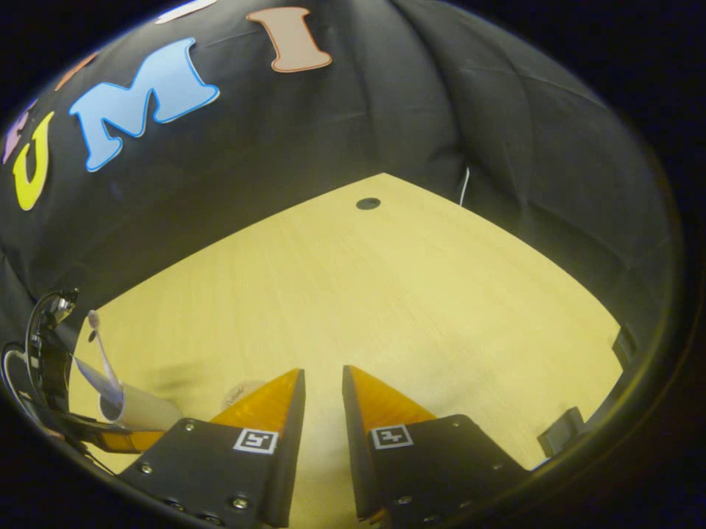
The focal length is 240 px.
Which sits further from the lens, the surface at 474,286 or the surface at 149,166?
the surface at 149,166
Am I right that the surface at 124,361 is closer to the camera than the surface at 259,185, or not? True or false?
true
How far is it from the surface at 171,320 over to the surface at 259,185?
~15.9 inches
